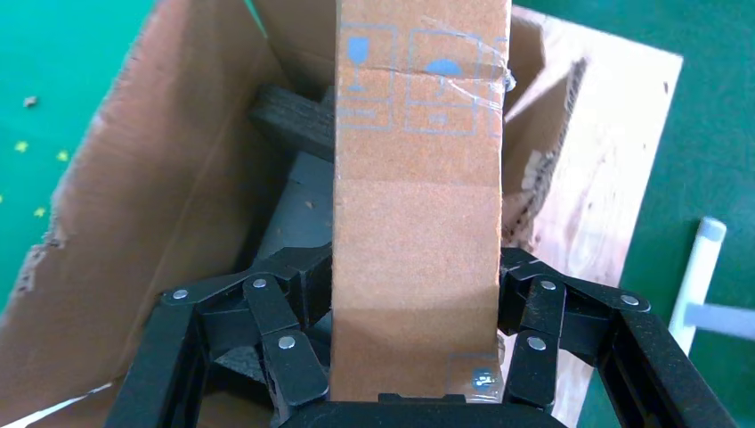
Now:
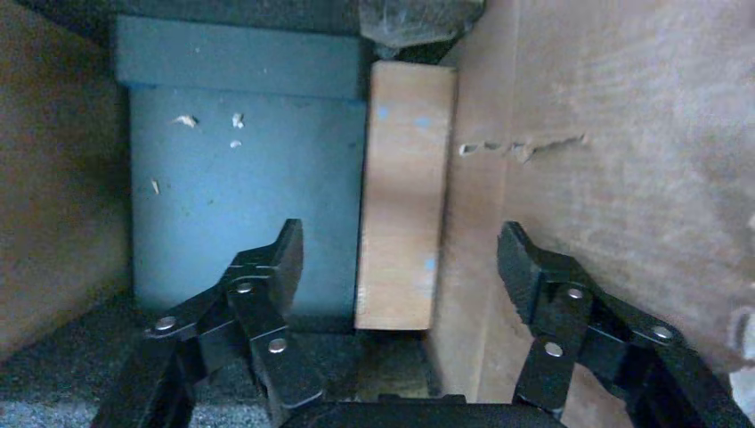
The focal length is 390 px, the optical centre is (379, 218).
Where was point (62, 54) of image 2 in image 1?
[266, 155]
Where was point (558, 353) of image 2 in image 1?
on the gripper
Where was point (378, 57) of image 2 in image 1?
hidden
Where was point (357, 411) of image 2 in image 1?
on the gripper
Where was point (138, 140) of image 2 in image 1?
[280, 205]
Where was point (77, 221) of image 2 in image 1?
[231, 235]
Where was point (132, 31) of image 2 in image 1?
[304, 158]
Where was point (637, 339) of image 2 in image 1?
on the gripper
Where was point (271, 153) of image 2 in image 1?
hidden
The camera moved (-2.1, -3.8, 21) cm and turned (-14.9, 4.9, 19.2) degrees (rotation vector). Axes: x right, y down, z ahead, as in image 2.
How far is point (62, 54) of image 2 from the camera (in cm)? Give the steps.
Match in image 1: (266, 155)
Lens distortion: small
With the camera's turn undone = (266, 155) rotated by (14.9, -4.9, -19.2) degrees = (186, 94)
Parallax in x = 186 - 62 = 124 px
Pixels from centre = 186 - 379 = -193 px
Depth = (focal length * move right - pixels from centre * move ahead) / parallax = (390 * (-2.1) - (-193) * 21) / 124 = (-819 - (-4053)) / 124 = 3234 / 124 = 26.1 cm
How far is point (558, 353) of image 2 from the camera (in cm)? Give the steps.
Match in image 1: it moves with the camera, so can't triangulate
Depth by eye: about 8.6 cm
